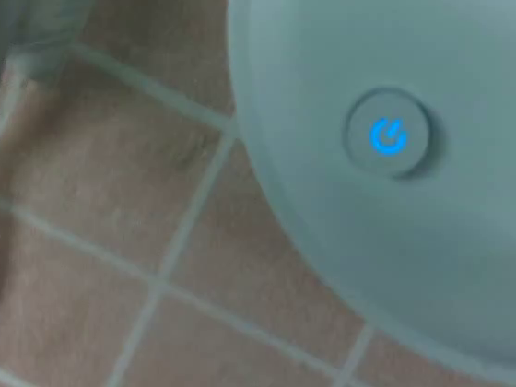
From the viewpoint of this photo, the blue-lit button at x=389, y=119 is 14.9 centimetres away.
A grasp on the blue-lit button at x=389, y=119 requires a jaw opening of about 1.5 centimetres.
